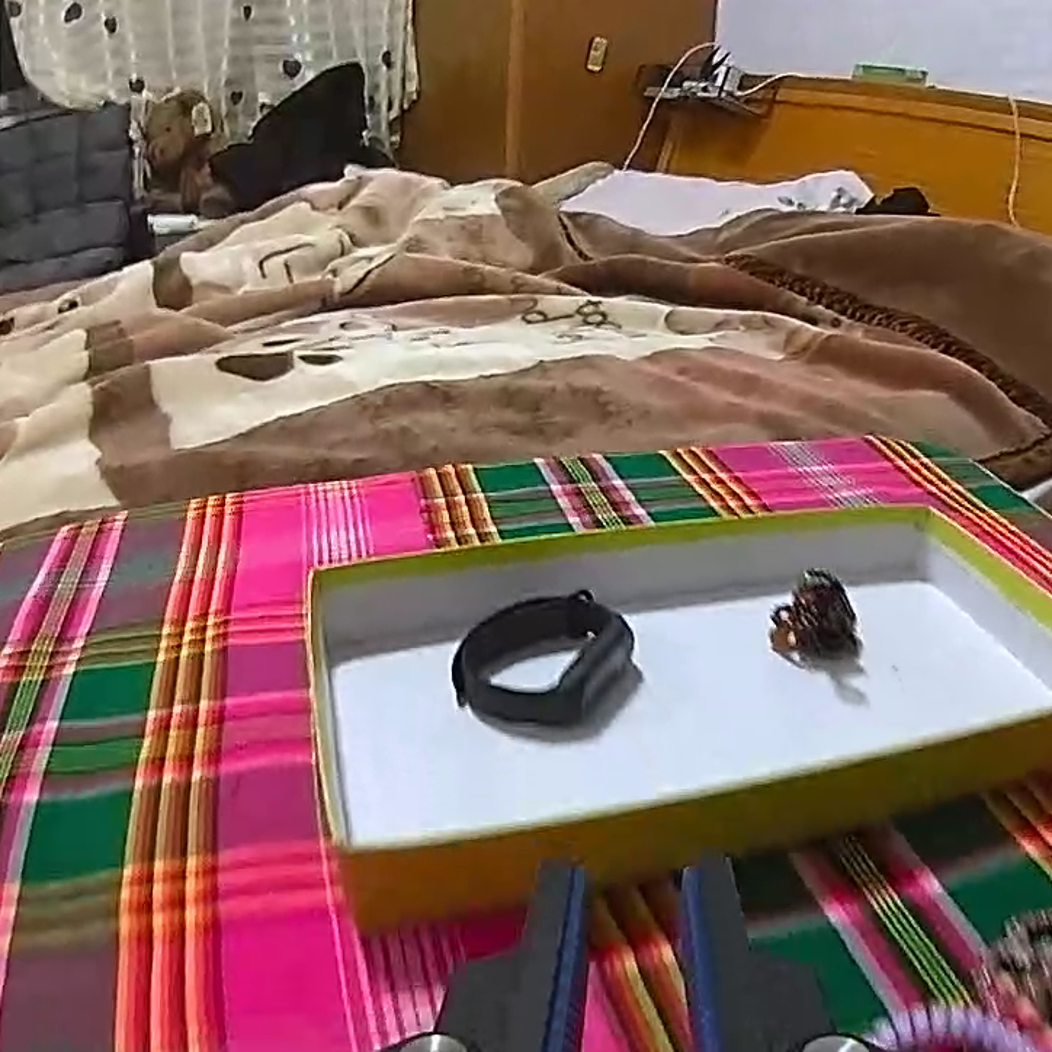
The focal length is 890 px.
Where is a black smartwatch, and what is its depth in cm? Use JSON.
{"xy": [536, 624], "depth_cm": 33.5}
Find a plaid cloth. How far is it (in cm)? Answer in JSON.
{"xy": [85, 911], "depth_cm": 21.5}
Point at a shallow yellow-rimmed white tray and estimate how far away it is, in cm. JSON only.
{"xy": [730, 749], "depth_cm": 30.1}
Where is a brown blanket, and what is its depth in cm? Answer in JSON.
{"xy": [448, 308], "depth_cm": 100.5}
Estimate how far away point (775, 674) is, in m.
0.34
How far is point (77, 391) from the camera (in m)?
0.71
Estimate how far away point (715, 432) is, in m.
0.72
